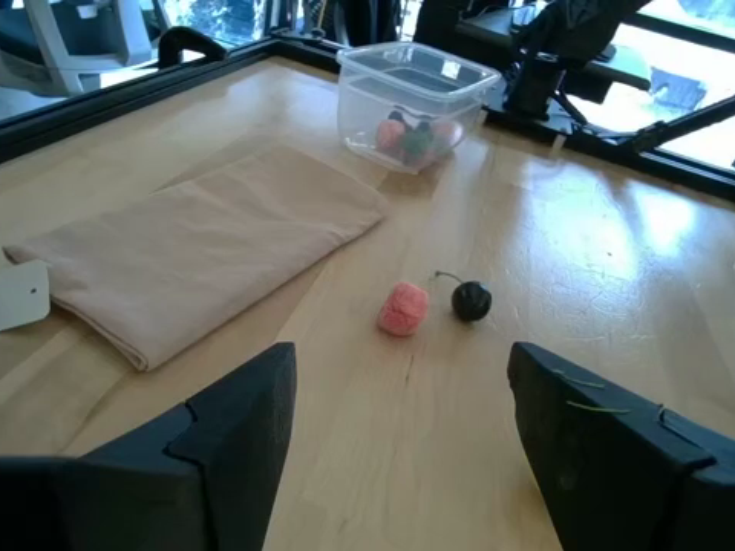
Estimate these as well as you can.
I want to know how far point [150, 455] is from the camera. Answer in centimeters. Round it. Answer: 6
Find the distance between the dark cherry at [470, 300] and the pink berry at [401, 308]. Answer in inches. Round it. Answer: 2
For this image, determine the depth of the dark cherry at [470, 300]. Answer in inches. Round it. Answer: 12
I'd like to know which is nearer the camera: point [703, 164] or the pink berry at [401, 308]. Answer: pink berry at [401, 308]
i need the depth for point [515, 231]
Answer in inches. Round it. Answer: 17
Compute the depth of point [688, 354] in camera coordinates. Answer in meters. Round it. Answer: 0.35
